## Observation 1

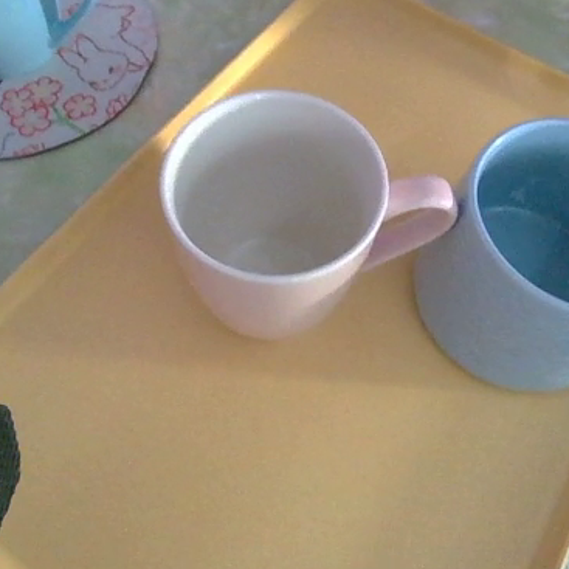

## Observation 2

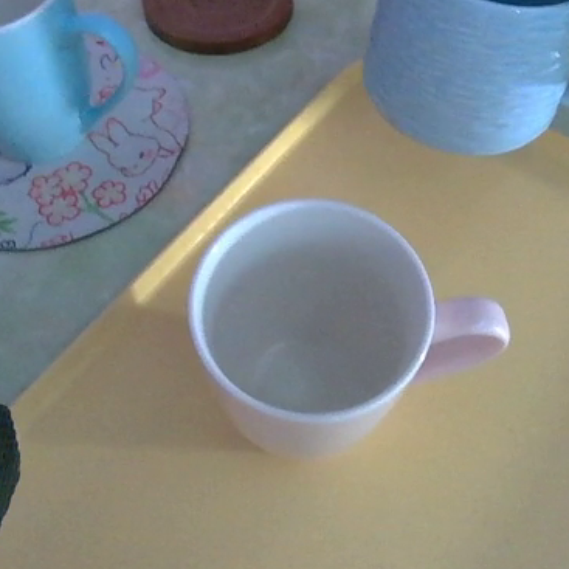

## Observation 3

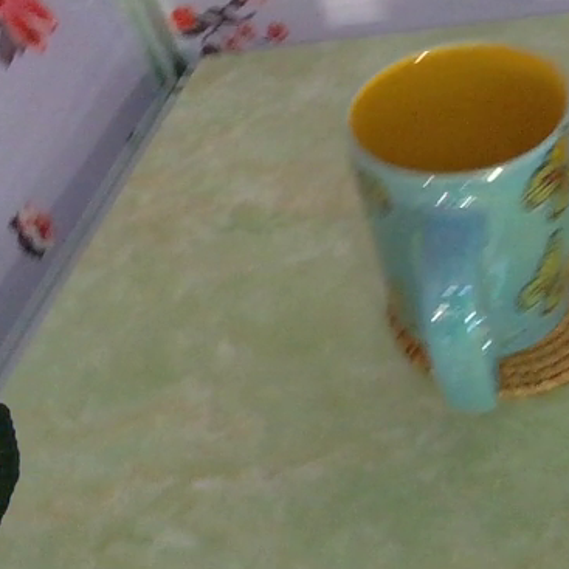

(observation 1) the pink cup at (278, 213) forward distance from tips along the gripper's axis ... 18.9 centimeters.
